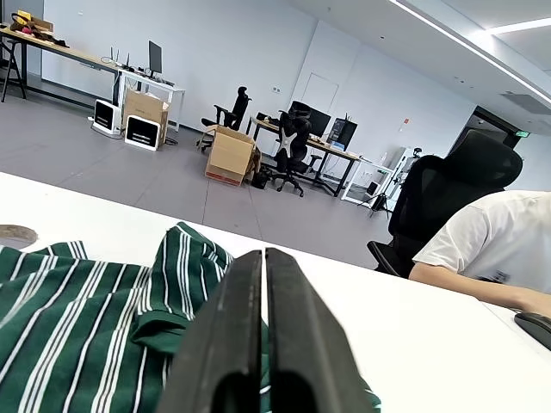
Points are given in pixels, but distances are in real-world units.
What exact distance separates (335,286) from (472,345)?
22.5 centimetres

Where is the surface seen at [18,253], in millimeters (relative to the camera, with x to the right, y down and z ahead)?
(-227, 26, 230)

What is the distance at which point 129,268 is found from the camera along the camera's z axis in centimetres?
26.1

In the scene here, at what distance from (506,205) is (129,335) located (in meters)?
0.937

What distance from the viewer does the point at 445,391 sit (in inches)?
11.72

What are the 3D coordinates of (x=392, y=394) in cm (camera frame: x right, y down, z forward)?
(12.3, 17.7, 27.1)

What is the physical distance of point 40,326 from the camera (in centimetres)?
19.0

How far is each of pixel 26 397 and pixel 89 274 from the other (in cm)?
10.7

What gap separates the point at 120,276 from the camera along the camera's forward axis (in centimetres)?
25.1

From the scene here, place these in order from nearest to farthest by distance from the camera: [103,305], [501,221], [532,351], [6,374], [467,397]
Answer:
[6,374] → [103,305] → [467,397] → [532,351] → [501,221]

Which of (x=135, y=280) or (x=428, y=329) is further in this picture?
(x=428, y=329)

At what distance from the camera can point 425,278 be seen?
72.7 cm

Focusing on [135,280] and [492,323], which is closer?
[135,280]

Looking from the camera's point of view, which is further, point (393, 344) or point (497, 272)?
point (497, 272)

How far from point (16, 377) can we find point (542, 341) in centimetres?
75.8

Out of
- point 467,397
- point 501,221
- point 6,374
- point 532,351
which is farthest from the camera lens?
point 501,221

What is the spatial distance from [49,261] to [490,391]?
51.2 centimetres

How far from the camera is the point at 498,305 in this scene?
2.058 ft

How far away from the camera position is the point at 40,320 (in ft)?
0.633

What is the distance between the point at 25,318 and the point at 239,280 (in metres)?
0.218

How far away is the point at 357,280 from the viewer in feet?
1.491

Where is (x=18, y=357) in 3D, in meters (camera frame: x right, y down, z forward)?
(-0.172, 0.090, 0.171)

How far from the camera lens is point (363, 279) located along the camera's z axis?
1.527 ft
